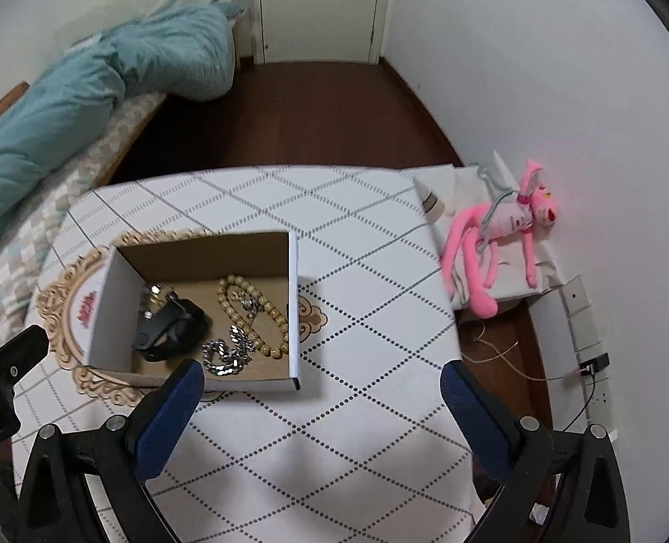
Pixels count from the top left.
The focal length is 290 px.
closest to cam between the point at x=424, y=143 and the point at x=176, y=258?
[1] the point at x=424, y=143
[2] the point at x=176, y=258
[2]
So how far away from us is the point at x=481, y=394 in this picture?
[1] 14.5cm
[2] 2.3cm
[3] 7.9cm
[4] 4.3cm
[3]
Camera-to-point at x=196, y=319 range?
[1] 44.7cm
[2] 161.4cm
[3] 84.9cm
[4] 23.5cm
[4]
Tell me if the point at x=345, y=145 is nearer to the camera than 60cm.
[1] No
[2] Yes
[1]
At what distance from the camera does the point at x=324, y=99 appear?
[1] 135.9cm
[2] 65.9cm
[1]
